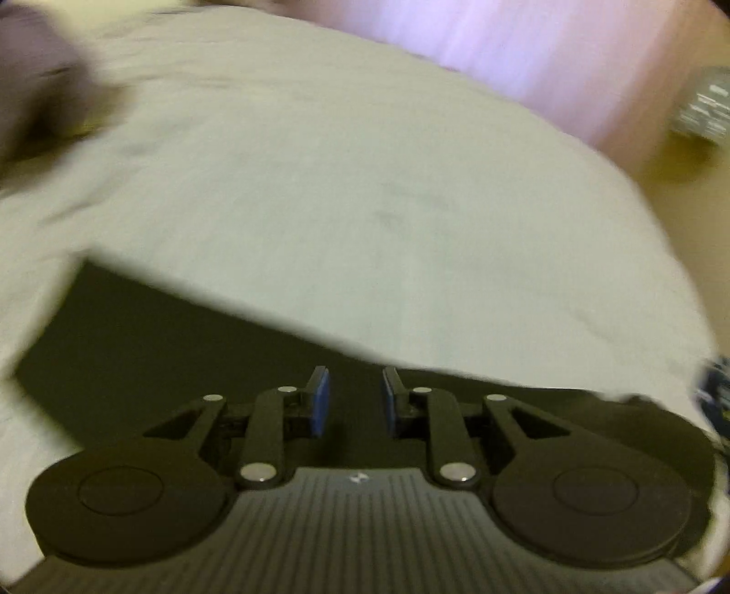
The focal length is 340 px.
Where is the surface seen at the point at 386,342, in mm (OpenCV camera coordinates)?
(25, 38, 291)

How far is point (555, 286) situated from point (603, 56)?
174.5cm

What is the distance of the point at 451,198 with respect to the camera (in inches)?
18.61

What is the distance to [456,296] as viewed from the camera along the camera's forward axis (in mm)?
363

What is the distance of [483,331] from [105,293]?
1.156ft

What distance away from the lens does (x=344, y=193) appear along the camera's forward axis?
1.326ft

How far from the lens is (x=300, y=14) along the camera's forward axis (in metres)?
1.226

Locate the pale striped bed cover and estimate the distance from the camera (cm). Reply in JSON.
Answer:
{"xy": [365, 182], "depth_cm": 42.9}

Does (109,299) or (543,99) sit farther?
(543,99)

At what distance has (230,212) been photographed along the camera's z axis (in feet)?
1.052

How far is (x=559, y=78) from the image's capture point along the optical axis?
4.312 ft

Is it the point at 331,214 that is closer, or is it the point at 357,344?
the point at 357,344

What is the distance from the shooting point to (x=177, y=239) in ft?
0.902

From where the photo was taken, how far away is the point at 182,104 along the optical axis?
41.2 cm

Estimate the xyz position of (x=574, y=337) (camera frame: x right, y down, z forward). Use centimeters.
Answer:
(28.7, 5.3, 39.1)

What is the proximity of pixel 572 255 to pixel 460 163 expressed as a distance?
0.820ft

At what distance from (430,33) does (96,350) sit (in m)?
1.775

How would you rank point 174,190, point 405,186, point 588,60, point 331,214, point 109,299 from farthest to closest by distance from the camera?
point 588,60 → point 405,186 → point 331,214 → point 174,190 → point 109,299
